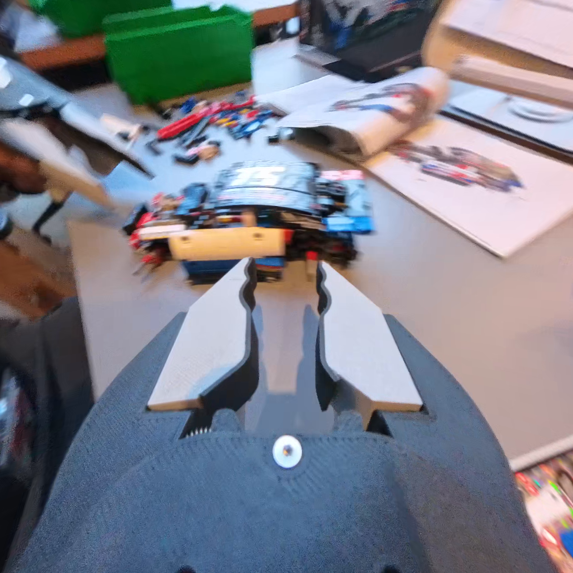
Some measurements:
Which is nearer to us in this shot, the open instruction booklet near [366, 111] or the car near [254, 214]?
(A) the car
(B) the open instruction booklet
(A)
Under 200 millimetres from the camera, the cardboard box near [508, 40]?
(A) Yes
(B) No
(B)
camera to the green box near [180, 52] distance pls
(A) 463 millimetres
(B) 927 millimetres
(C) 231 millimetres
(D) 1856 millimetres
(A)
Is it the spot at [417, 289] or the spot at [507, 424] that's closer to the camera?
(A) the spot at [507, 424]
(B) the spot at [417, 289]
(A)
Would you say the spot at [421, 488] or the spot at [343, 364] is farther from the camera?
(A) the spot at [421, 488]
(B) the spot at [343, 364]
(B)
